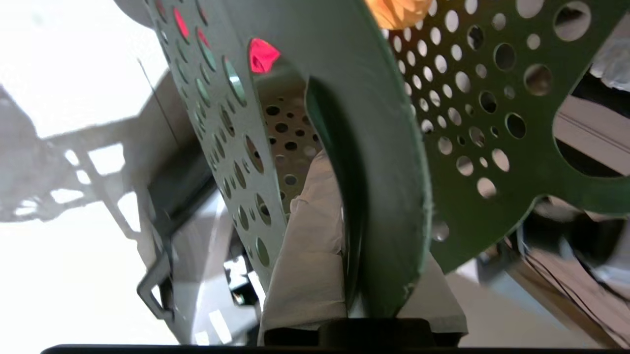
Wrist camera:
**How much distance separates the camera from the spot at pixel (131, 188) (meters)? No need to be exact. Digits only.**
0.61

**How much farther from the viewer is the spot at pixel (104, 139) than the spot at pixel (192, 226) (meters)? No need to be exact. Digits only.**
0.09

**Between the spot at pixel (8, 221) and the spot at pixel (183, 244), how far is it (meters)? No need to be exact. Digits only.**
0.33

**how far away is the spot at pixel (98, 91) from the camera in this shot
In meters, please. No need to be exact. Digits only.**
0.52

